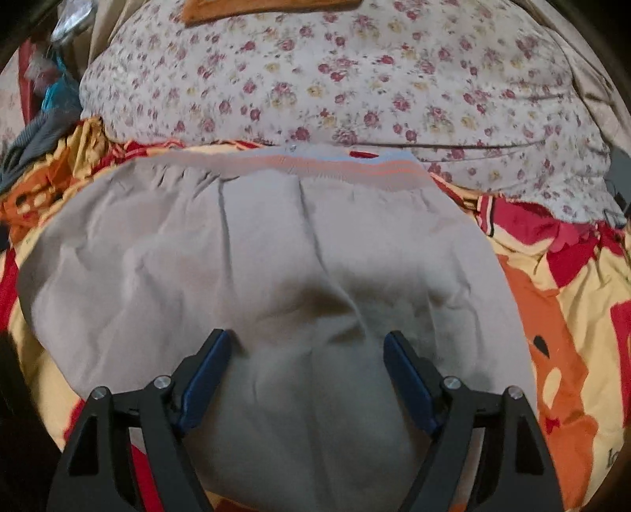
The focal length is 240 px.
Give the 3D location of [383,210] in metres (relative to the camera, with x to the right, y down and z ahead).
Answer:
(0.061, -0.045, 0.177)

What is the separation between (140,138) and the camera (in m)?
0.415

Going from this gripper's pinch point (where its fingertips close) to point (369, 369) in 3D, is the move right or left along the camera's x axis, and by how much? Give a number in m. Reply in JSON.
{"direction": "right", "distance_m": 0.030}

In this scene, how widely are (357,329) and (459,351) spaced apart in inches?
2.40

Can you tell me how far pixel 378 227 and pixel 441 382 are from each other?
116 millimetres

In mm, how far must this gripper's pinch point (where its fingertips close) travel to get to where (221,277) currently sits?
57

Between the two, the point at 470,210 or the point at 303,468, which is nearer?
the point at 303,468

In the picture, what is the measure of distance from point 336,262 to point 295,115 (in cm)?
32.5

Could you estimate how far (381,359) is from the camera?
0.359 feet

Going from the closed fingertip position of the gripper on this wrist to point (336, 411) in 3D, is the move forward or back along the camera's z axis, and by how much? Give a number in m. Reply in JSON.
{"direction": "back", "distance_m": 0.036}

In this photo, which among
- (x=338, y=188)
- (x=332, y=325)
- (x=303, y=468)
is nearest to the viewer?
(x=303, y=468)

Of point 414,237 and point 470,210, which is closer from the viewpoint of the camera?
point 414,237

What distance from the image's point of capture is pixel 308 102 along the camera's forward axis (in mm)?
330

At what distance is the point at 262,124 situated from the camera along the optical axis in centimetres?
36.2

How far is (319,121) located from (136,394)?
15.94 inches

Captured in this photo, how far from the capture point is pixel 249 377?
0.102 meters

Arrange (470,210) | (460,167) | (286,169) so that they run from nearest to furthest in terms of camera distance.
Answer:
1. (286,169)
2. (470,210)
3. (460,167)

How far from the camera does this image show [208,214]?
0.157 m

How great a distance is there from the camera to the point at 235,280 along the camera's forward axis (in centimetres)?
12.9

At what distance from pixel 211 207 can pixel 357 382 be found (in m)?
0.144

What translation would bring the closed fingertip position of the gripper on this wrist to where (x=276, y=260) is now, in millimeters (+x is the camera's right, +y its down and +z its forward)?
(-17, -41, 3)

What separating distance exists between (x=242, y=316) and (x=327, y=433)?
71mm

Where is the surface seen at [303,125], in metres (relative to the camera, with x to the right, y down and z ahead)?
(-0.004, -0.235, 0.349)

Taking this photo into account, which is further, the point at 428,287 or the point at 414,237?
the point at 414,237

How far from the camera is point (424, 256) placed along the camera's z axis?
0.148 metres

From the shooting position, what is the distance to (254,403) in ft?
0.310

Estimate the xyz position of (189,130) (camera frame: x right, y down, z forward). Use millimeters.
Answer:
(-231, -276, 389)
